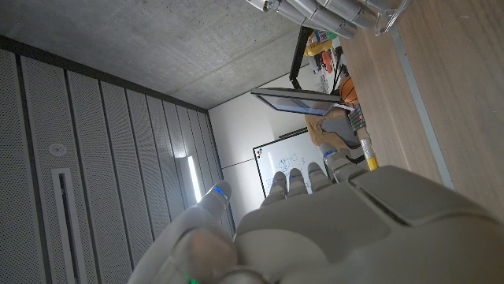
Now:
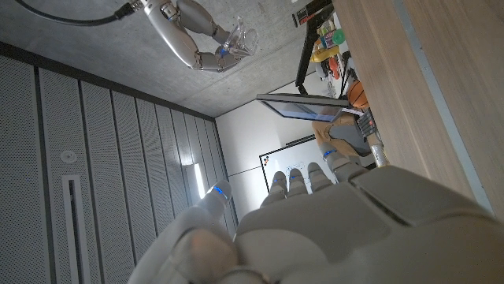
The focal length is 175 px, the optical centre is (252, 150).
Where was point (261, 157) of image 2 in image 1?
[255, 149]
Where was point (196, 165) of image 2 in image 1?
[189, 157]
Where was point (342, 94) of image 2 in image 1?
[335, 88]
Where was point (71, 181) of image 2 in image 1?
[61, 174]
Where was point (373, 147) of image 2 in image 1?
[362, 140]
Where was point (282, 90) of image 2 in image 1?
[276, 83]
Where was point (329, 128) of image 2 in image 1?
[321, 121]
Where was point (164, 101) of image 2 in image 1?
[156, 92]
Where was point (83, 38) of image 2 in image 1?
[69, 25]
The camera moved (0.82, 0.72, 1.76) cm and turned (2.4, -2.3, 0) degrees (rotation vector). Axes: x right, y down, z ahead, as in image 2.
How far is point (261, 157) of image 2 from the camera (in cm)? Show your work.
Match in image 1: (255, 149)
Lens distortion: small
With the camera's turn undone = (255, 149) rotated by (-2.4, 2.3, 0) degrees = (262, 156)
Shift in x = 262 - 261 = 1 px, too small to triangulate
Depth ≈ 224.0 cm
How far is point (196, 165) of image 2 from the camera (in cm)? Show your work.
Match in image 1: (189, 157)
Lens distortion: small
With the camera's turn undone = (189, 157) rotated by (-2.4, 2.3, 0) degrees = (197, 164)
Shift in x = 197 - 196 = 1 px, too small to triangulate
Depth ≈ 197.5 cm
